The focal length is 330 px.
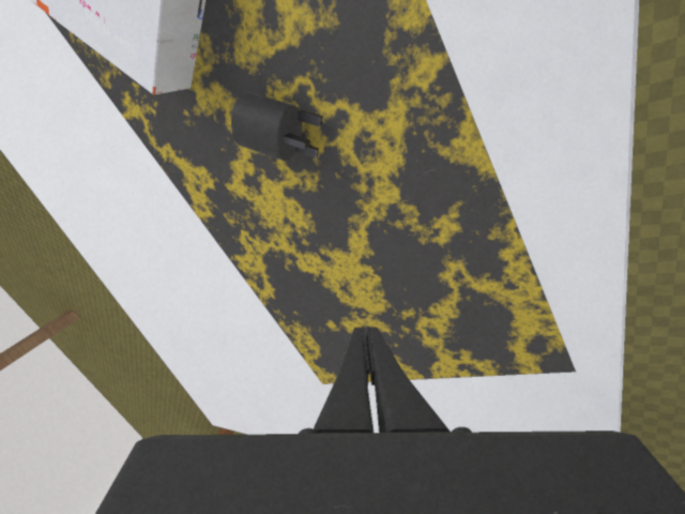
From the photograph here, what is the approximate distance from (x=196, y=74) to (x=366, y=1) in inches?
5.45

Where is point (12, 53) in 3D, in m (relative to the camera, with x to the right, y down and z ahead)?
(-0.312, -0.193, 0.313)

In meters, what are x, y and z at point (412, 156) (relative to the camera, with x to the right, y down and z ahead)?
(0.046, -0.065, 0.215)

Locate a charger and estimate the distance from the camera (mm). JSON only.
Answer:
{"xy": [272, 126], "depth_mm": 208}

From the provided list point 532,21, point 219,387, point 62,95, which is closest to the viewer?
point 532,21

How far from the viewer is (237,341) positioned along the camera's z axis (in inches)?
17.00

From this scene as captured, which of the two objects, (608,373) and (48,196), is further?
(48,196)

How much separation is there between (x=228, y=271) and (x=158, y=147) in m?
0.137

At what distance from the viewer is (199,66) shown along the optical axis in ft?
0.794

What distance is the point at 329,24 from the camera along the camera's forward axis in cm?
19.4

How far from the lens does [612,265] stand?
20.2 cm

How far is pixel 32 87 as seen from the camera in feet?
1.073

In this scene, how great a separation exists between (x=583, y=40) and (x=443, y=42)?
64mm

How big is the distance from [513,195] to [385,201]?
82 millimetres

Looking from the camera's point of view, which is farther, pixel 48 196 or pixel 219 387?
pixel 219 387

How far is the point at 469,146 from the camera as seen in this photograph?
199mm

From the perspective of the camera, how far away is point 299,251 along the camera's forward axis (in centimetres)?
30.1

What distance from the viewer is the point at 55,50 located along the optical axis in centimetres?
29.0
